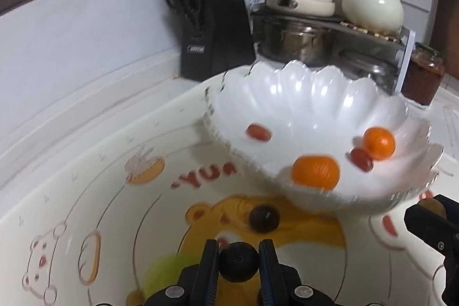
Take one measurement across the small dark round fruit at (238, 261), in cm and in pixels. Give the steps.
True span: about 2.2 cm
Opposite edges: (238, 241), (238, 283)
Span in the image = 283 - 241 = 42 px
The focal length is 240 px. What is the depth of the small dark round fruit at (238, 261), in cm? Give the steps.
Depth = focal length * true span / span in the image = 240 * 2.2 / 42 = 12.6 cm
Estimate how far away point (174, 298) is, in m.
0.075
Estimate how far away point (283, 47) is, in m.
0.512
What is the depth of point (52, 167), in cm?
28.3
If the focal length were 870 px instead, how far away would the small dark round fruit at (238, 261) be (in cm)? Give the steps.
Depth = focal length * true span / span in the image = 870 * 2.2 / 42 = 45.6 cm
